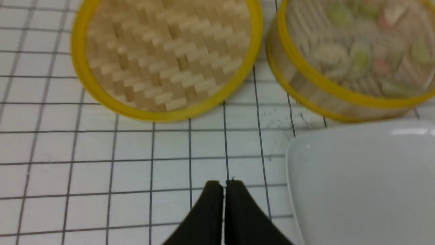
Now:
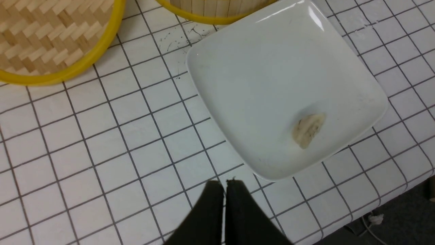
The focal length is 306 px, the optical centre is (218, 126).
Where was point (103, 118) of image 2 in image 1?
[178, 174]
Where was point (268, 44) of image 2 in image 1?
[378, 161]
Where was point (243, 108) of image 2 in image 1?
[331, 224]
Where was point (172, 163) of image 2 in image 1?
out of view
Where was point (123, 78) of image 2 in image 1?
[213, 139]
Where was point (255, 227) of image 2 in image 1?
on the gripper
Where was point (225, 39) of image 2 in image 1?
[333, 139]
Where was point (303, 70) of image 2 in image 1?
[410, 206]
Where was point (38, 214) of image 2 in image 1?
out of view
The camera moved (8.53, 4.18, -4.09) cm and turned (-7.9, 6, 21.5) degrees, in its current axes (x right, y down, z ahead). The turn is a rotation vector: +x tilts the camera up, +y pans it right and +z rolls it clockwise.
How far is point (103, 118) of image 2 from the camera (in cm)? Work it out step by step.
Same point in image 1: (178, 174)
Lens distortion: small
Corrected for the turn = (178, 174) rotated by (7.9, -6, -21.5) degrees = (159, 150)
Parallax in x = 159 - 103 = 56 px
Pixels from centre = 159 - 218 = -59 px
Depth = (focal length · move right - pixels from centre · move ahead) / parallax = (306 · 8.53 - (-59) · (-4.09)) / 56 = (2610.18 - 241.31) / 56 = 2368.87 / 56 = 42.3 cm
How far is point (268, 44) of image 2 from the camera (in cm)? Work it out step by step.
Same point in image 1: (378, 161)
Lens distortion: small
Corrected for the turn = (378, 161) rotated by (7.9, -6, -21.5) degrees = (335, 66)
Parallax in x = 335 - 268 = 67 px
Pixels from centre = 335 - 218 = 117 px
Depth = (focal length · move right - pixels from centre · move ahead) / parallax = (306 · 8.53 - 117 · (-4.09)) / 67 = (2610.18 - (-478.53)) / 67 = 3088.71 / 67 = 46.1 cm
